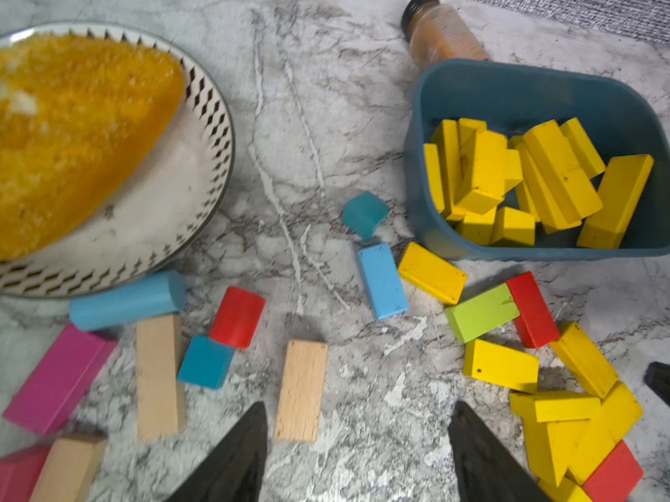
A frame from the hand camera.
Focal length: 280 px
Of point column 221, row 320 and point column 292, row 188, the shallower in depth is point column 221, row 320.
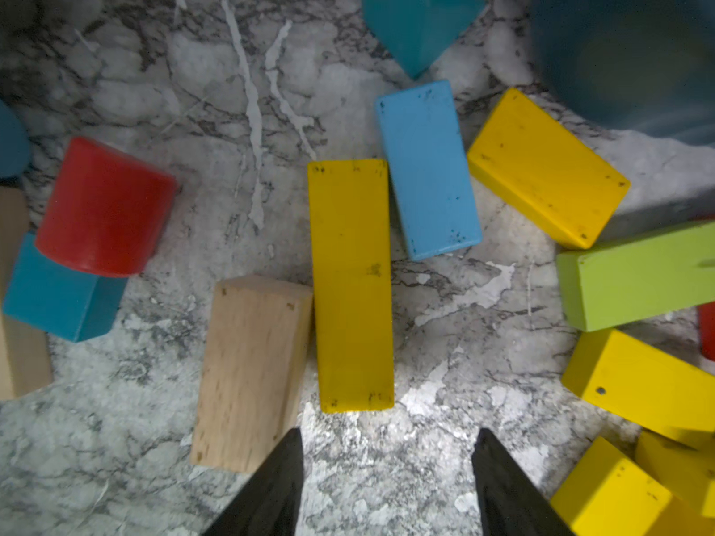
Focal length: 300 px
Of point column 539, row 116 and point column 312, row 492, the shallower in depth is point column 539, row 116.
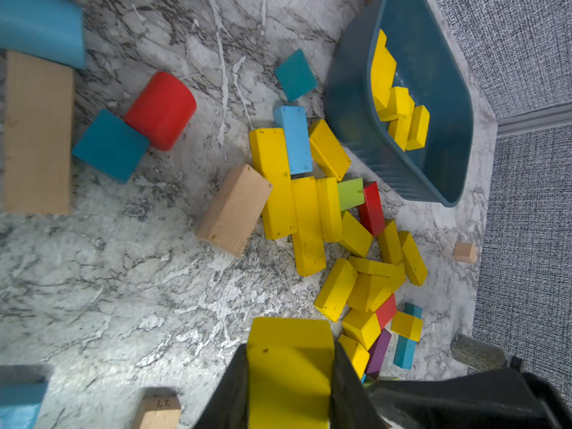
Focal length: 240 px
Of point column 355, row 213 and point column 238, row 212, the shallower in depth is point column 238, row 212.
